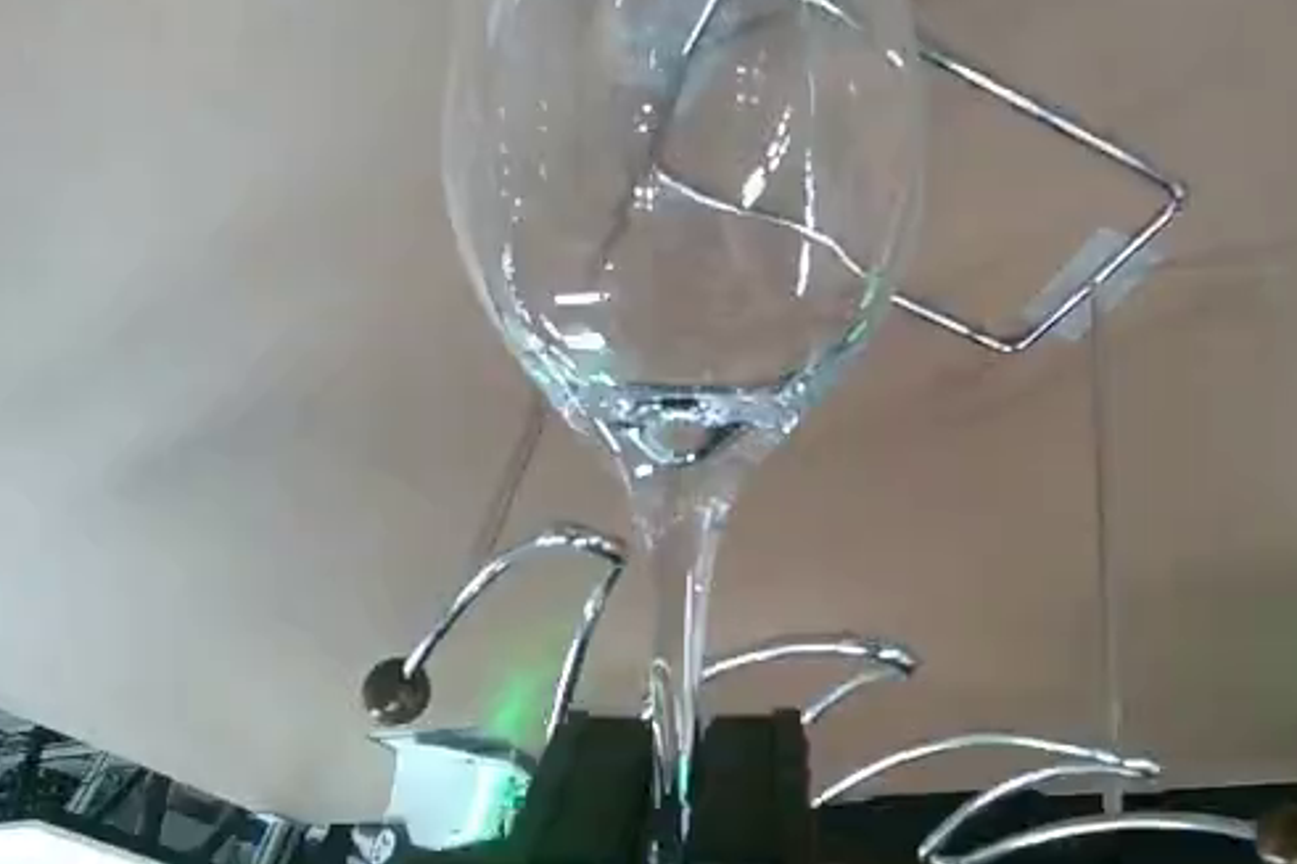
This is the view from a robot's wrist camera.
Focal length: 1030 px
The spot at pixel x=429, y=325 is 0 millimeters above the table.
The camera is 343 millimeters above the table.
